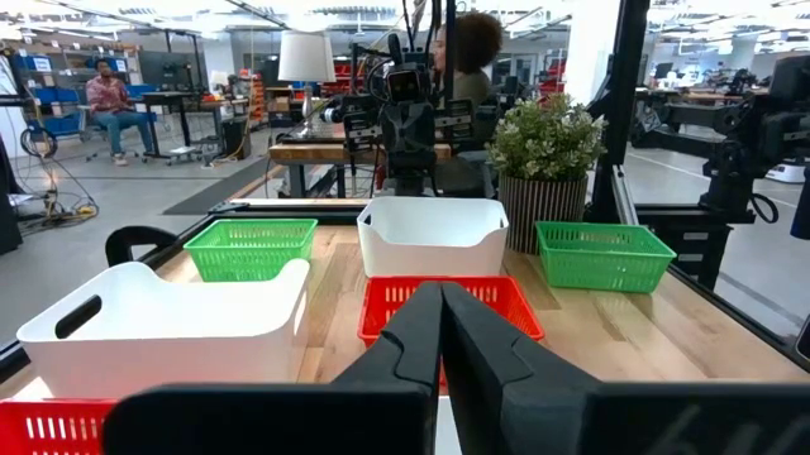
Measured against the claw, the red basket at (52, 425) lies left.
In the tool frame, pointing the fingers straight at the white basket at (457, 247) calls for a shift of 5 cm right and 14 cm down.
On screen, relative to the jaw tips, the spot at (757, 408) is lower.
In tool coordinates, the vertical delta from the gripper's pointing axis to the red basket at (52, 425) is 15 cm down.
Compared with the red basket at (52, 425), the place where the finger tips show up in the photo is higher.
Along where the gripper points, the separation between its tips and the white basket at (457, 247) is 39 cm.
